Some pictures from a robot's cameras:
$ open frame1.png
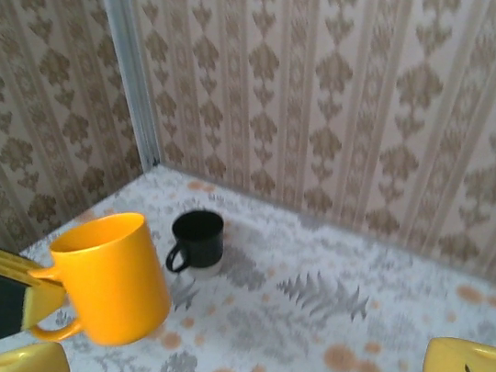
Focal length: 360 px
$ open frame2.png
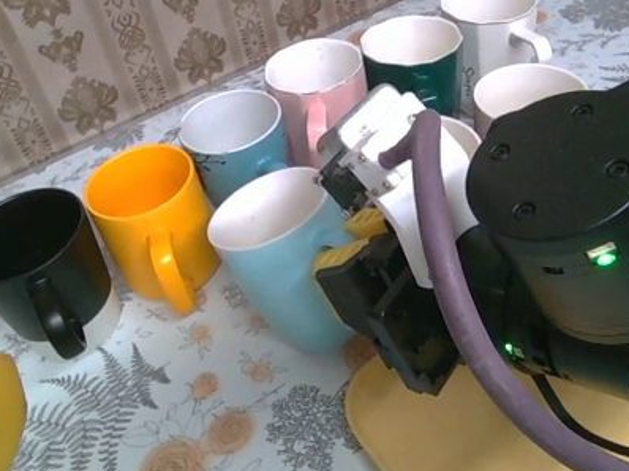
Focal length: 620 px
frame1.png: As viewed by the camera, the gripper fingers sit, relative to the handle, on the right.
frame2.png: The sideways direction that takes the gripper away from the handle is right.
